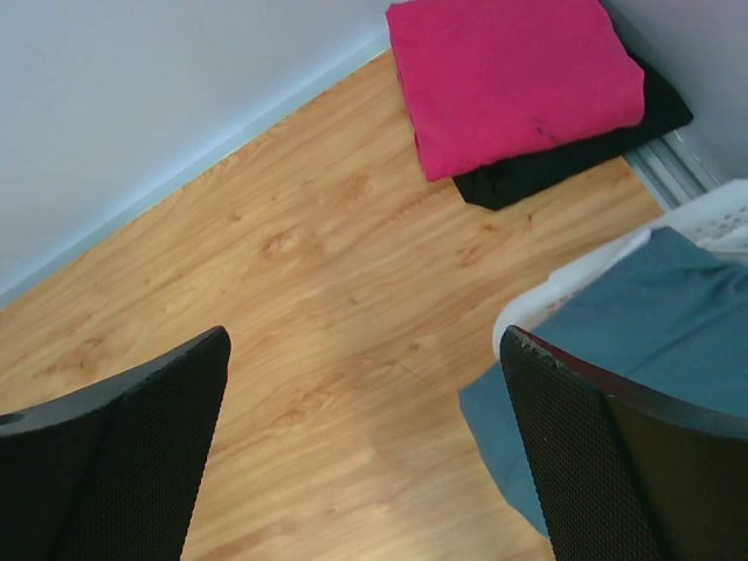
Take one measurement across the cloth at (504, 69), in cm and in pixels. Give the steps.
True size ≈ 19.4 cm
Opposite edges: (403, 95), (618, 41)
Size in pixels = sqrt((618 - 403)^2 + (95 - 41)^2) = 222 px
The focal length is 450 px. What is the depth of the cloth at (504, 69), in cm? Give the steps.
Distance = focal length * true size / size in pixels = 450 * 19.4 / 222 = 39.3 cm
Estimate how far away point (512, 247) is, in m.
0.444
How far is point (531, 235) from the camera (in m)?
0.441
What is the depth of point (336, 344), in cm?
48.3
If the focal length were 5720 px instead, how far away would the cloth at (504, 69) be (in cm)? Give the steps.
Distance = focal length * true size / size in pixels = 5720 * 19.4 / 222 = 499.9 cm
